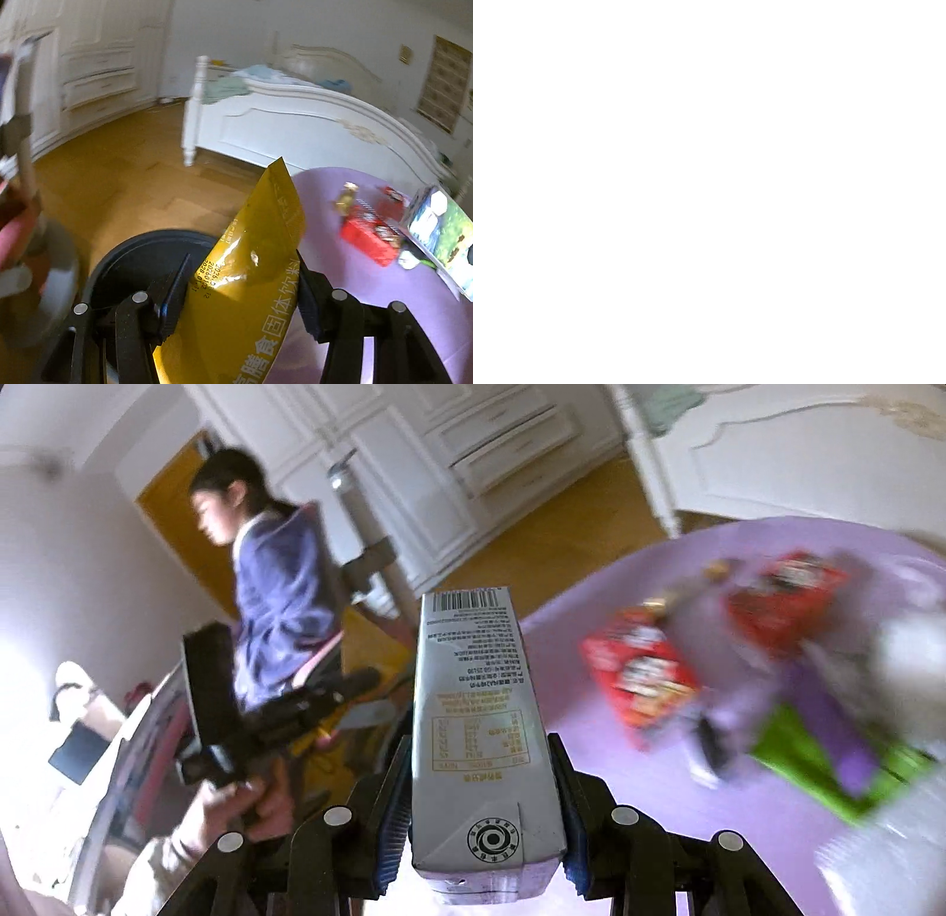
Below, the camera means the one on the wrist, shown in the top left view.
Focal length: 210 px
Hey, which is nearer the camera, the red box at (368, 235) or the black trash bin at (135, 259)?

That's the red box.

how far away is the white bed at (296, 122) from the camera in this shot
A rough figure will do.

104 cm from the camera.

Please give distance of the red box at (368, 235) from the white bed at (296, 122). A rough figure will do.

It comes to 92 cm.

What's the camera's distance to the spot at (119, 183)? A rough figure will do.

Depth: 108 cm.

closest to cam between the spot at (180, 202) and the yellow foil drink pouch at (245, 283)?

The closer one is the yellow foil drink pouch at (245, 283).

